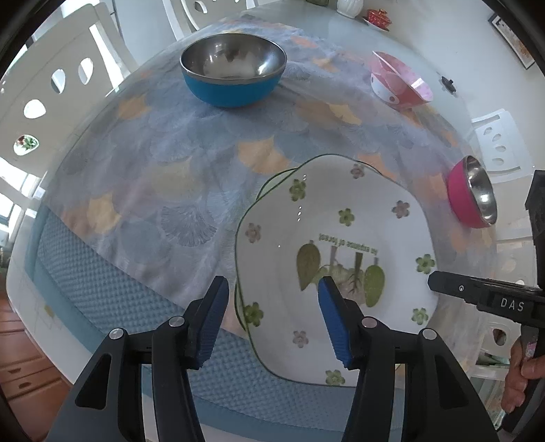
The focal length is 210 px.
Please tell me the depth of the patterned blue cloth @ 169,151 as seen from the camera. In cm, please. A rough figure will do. About 20 centimetres
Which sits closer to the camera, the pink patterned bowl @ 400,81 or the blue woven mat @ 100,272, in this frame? The blue woven mat
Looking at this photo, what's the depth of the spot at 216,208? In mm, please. About 190 millimetres
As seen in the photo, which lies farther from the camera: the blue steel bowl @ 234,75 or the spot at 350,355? The blue steel bowl @ 234,75
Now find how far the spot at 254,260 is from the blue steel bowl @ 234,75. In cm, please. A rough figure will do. About 22 centimetres
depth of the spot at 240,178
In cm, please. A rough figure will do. About 20 centimetres
